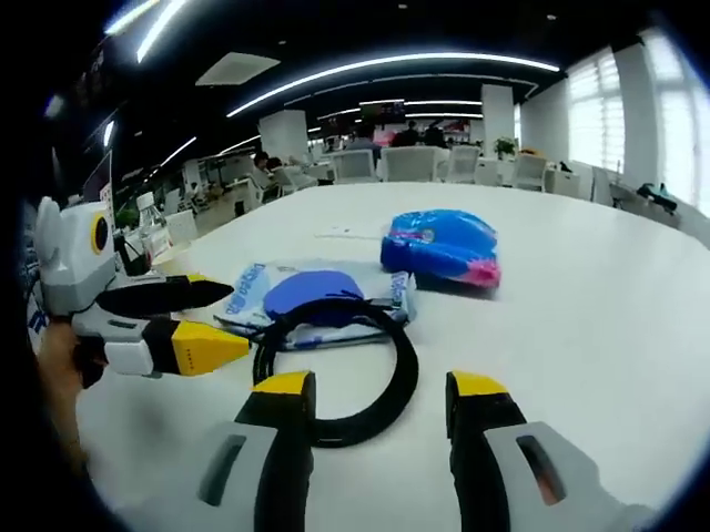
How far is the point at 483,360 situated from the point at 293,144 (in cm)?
562.3

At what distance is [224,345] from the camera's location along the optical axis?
0.115 metres

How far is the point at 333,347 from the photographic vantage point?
0.640 feet

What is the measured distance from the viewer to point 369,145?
7.666 ft

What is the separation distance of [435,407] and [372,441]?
0.160 feet

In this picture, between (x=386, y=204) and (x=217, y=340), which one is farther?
(x=386, y=204)

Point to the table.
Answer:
(599, 299)

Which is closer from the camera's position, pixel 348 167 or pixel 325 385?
pixel 325 385

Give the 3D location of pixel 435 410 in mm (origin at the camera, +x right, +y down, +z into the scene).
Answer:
(42, 95, 134)

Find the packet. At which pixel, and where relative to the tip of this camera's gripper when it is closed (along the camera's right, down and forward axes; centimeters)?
(314, 285), offset (-7.6, -3.8, 12.7)

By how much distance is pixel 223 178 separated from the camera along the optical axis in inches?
173.89

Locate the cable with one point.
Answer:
(353, 370)

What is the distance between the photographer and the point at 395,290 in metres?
0.227

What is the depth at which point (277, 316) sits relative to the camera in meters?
0.216

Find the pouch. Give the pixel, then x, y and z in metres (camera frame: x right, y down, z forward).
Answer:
(440, 246), at (0.075, -0.026, 0.250)

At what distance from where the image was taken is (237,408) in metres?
0.138

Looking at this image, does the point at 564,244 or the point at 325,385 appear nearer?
the point at 325,385

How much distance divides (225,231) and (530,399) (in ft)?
2.481

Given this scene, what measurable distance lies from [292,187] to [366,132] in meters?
1.260

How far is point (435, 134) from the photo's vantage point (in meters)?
2.456

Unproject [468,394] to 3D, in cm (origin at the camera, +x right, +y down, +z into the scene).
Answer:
(3.7, 4.7, 7.6)
